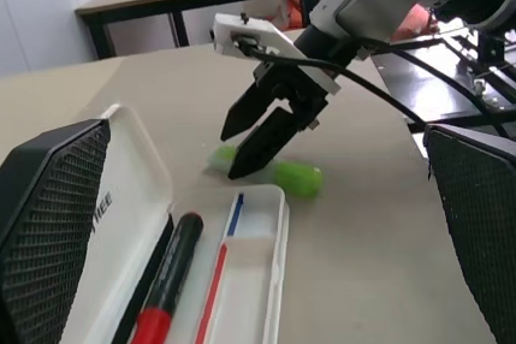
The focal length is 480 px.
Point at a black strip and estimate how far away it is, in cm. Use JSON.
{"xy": [124, 330], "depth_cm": 25.0}
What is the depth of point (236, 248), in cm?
30.5
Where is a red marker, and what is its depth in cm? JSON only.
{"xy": [154, 322], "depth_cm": 24.8}
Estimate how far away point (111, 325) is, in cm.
24.7
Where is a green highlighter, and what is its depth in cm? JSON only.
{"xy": [298, 179], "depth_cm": 34.6}
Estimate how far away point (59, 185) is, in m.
0.07
